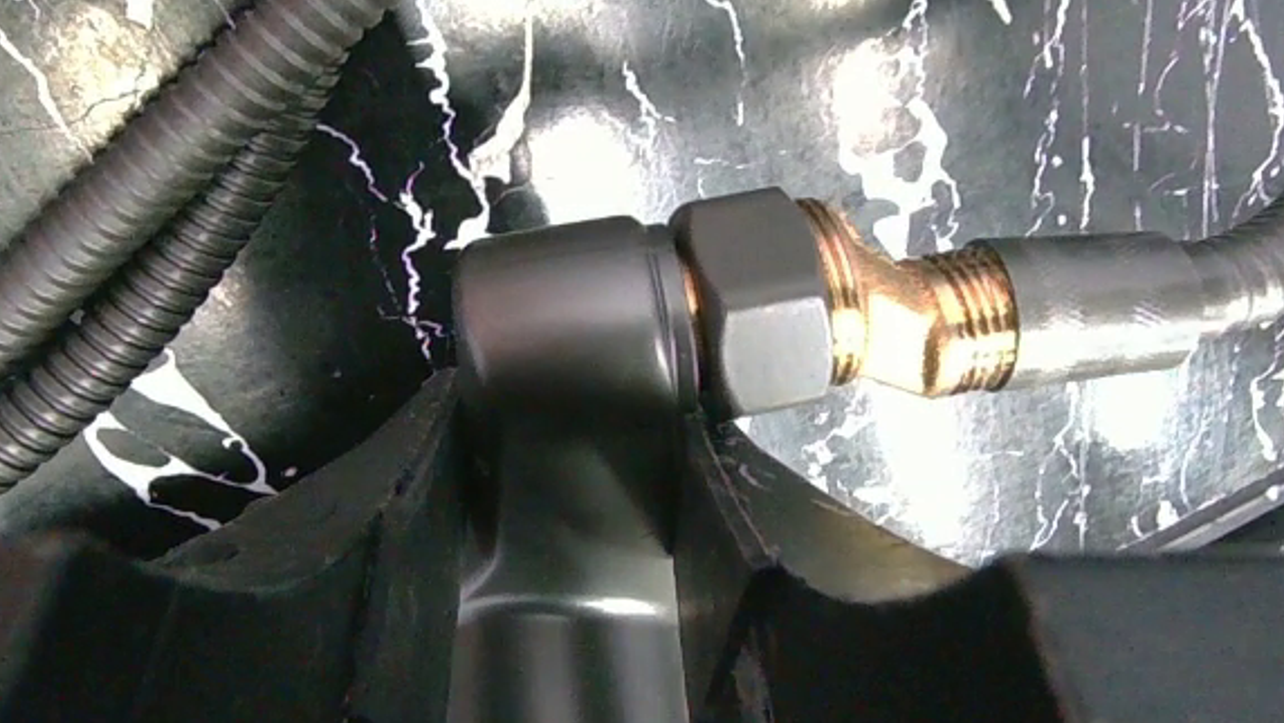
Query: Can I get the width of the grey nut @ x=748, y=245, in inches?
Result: 0.6 in
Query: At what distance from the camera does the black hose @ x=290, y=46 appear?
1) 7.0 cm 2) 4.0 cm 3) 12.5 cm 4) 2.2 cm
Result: 3
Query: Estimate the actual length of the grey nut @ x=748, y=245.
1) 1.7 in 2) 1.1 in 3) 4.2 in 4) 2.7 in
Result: 2
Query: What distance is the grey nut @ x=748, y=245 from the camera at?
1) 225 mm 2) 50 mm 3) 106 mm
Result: 3
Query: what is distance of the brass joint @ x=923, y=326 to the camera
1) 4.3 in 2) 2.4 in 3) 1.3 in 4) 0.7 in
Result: 1
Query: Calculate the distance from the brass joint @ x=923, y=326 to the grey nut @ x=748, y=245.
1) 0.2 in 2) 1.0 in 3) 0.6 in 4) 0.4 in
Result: 2
